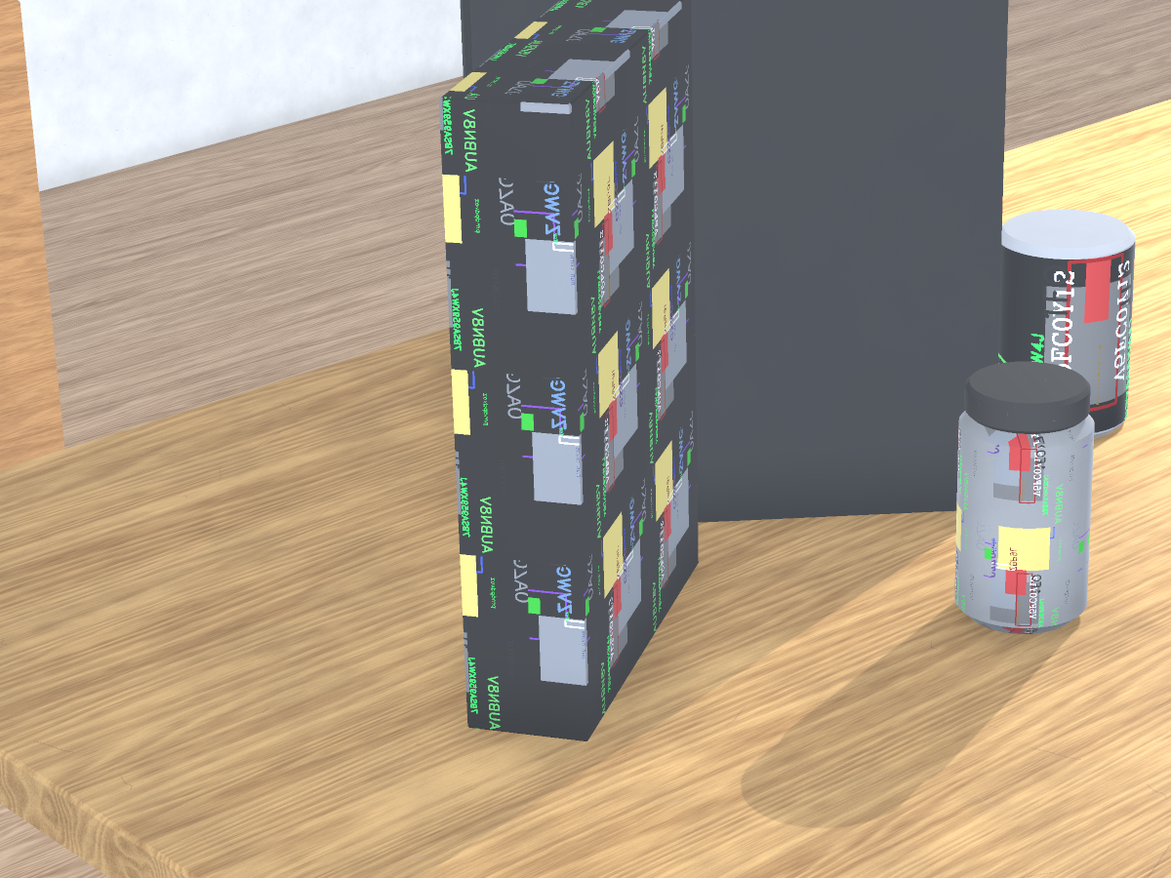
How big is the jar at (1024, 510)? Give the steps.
Actual size ≈ 12.6 cm
Opposite edges: (1021, 633), (1028, 362)
Apparent size = √((1028 - 1021)² + (633 - 362)²) = 271 px
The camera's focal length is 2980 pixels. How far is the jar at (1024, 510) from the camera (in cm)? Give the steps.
Distance = focal length × actual size / apparent size = 2980 × 12.6 / 271 = 138.6 cm
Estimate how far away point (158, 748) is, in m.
1.308
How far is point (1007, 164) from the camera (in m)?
2.075
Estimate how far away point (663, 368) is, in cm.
137.3
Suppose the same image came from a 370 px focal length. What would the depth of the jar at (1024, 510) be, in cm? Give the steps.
Distance = focal length × actual size / apparent size = 370 × 12.6 / 271 = 17.2 cm
